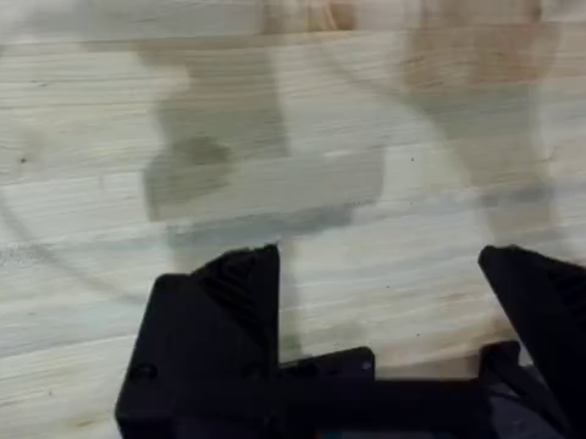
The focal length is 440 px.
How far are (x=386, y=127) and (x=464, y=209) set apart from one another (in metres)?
0.116

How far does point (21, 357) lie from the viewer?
35.3 centimetres

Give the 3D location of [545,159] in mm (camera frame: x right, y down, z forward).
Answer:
(237, -57, 427)

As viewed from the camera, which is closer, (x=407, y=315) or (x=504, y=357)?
(x=407, y=315)

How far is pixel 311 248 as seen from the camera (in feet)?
1.284

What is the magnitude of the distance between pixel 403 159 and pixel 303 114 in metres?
0.099

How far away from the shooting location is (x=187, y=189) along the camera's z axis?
34.6 centimetres

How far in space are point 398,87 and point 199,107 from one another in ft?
0.529

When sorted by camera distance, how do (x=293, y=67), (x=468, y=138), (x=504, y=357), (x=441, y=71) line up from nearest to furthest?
(x=293, y=67) < (x=441, y=71) < (x=468, y=138) < (x=504, y=357)

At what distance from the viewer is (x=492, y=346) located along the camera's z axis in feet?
1.588

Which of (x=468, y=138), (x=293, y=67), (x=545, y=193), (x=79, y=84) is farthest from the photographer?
(x=545, y=193)

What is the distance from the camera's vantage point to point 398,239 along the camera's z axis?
1.353 ft

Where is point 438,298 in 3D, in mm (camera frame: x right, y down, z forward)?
(145, 78, 446)

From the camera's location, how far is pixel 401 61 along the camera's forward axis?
1.179 feet

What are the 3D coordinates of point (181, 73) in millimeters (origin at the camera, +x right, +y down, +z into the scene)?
(-80, -105, 318)

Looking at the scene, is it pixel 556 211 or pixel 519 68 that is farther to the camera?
pixel 556 211

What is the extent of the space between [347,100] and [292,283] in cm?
16.4

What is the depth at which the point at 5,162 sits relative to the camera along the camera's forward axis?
30.5 centimetres

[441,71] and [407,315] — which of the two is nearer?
[441,71]

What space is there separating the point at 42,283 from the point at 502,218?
41.2 centimetres

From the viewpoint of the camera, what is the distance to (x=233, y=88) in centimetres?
33.1

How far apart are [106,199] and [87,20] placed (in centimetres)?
12.4

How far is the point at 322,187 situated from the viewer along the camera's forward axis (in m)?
0.376
